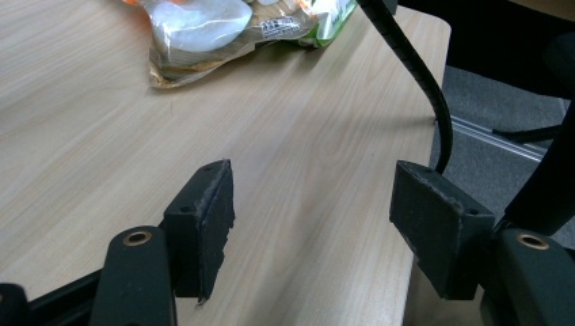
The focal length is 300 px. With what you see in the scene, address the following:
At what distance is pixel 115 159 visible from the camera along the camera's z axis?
0.628 feet

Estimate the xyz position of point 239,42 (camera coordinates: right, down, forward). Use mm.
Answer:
(-40, -100, 244)

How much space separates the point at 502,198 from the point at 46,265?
1.280 meters

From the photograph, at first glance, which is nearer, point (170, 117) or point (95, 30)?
point (170, 117)

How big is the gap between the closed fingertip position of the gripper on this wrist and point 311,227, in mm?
71

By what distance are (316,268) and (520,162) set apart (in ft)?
4.508

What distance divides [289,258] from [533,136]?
4.758 feet

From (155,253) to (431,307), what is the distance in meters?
0.246

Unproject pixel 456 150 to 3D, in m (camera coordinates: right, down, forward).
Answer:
(0.676, -0.053, 1.175)

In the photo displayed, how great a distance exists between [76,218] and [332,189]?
0.153 meters

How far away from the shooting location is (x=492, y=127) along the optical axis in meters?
1.297

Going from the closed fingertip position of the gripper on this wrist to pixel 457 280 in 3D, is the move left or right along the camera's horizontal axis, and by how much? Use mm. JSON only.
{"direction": "right", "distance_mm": 32}

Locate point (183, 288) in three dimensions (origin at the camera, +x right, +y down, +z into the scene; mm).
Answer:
(-25, 30, 71)

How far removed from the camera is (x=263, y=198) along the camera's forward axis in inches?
7.32

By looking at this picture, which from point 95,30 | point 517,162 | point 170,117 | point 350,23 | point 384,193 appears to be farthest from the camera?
point 517,162

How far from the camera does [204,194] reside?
7.8cm

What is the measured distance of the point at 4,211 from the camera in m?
0.162

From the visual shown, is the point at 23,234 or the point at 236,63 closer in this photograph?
the point at 23,234

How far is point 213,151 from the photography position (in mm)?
205

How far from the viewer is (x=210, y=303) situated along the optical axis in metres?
0.146

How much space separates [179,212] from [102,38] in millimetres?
279

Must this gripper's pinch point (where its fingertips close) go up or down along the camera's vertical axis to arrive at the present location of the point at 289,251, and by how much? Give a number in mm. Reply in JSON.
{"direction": "down", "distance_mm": 43}

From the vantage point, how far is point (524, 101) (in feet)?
4.763

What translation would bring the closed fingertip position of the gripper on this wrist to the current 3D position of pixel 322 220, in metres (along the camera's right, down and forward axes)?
(0.012, 0.028, 0.068)

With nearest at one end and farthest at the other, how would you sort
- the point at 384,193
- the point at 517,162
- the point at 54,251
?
the point at 54,251 → the point at 384,193 → the point at 517,162

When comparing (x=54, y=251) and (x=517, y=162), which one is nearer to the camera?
(x=54, y=251)

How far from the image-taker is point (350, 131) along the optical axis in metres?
0.234
